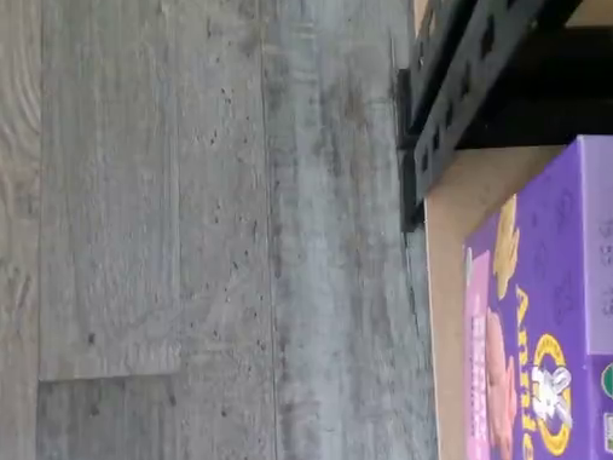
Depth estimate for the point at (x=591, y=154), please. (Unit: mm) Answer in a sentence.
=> The point at (x=591, y=154) has a depth from the camera of 191 mm.
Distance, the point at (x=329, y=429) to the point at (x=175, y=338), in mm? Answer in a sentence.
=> Going straight from the point at (x=329, y=429) to the point at (x=175, y=338) covers 109 mm.
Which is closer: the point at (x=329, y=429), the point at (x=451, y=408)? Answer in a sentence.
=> From the camera's viewpoint, the closer of the point at (x=329, y=429) and the point at (x=451, y=408) is the point at (x=451, y=408).
